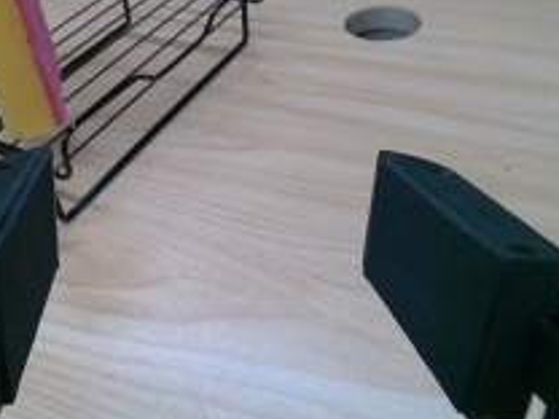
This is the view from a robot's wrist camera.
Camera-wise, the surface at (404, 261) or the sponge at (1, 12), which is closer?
surface at (404, 261)
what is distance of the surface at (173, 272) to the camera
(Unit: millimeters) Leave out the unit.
262
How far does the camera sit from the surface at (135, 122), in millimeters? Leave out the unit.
347
